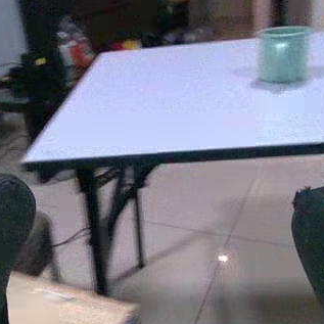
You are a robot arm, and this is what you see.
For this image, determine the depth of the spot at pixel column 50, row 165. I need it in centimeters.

I'd estimate 51.9 centimeters.

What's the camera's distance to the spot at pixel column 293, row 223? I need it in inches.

I'd estimate 4.0 inches.

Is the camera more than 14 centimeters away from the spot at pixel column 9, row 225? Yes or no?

No.

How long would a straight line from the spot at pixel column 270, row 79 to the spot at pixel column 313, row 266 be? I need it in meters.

~0.601 meters

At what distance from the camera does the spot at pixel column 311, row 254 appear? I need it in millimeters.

Looks like 92 millimeters.

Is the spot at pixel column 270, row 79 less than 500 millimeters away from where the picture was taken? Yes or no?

No.

